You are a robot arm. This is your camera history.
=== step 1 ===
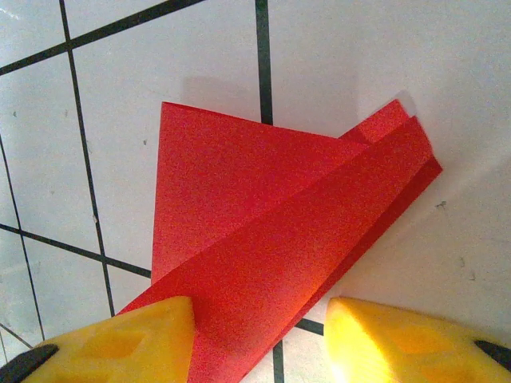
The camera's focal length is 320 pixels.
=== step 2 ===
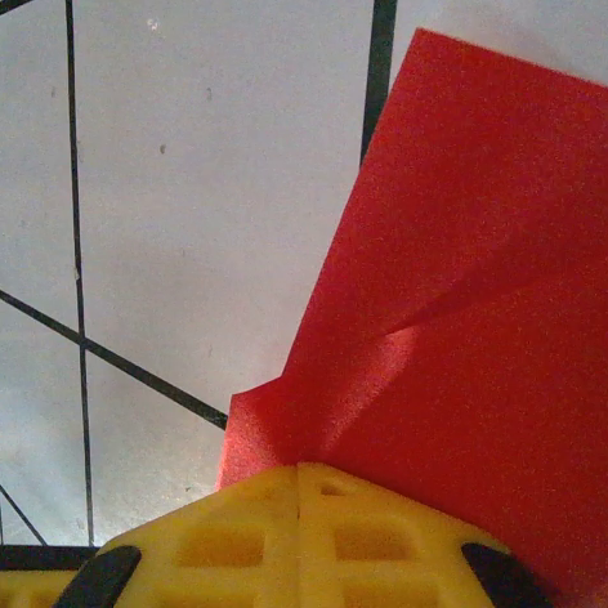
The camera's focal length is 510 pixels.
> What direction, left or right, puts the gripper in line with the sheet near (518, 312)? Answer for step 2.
right
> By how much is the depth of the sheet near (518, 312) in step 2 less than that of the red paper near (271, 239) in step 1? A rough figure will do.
2 centimeters
